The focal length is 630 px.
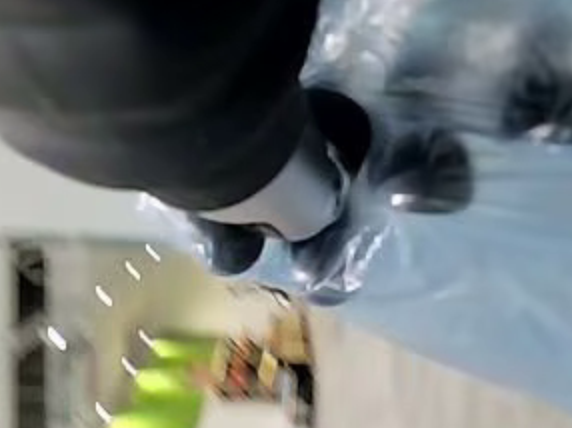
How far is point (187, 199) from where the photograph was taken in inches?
2.80

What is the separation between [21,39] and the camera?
4.8cm

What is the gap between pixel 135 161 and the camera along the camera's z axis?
0.062 metres

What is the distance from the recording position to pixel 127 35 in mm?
49

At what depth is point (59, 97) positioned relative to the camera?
53 mm

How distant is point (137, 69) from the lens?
5.1 cm

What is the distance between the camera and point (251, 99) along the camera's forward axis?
62 mm

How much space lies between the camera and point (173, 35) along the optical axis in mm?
51

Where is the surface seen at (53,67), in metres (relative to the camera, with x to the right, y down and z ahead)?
(-0.018, -0.012, 0.050)

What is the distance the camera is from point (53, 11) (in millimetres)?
46

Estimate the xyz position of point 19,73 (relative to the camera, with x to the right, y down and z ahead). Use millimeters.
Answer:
(-21, -11, 51)

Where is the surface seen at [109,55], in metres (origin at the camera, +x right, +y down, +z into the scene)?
(-0.014, -0.012, 0.050)
